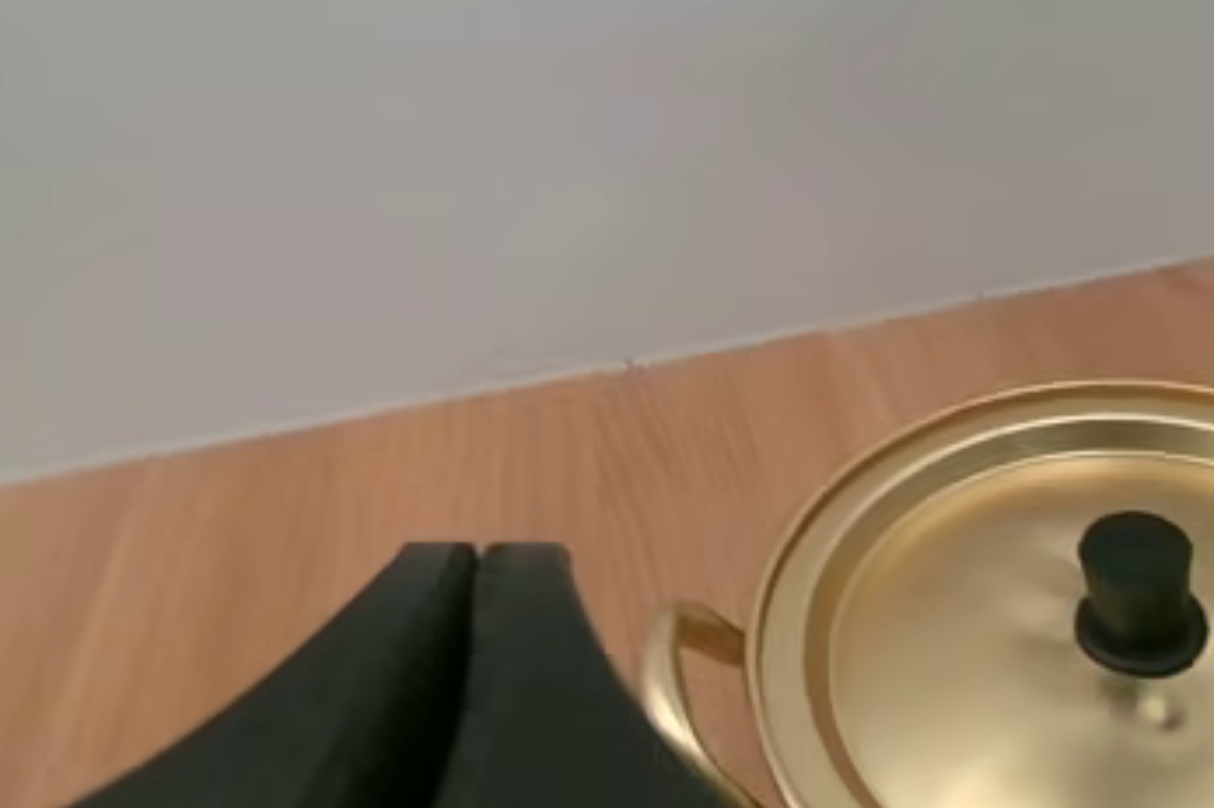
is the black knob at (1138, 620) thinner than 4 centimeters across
Yes

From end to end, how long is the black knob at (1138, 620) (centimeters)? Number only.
3.4

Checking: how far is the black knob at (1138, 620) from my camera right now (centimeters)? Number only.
28.2

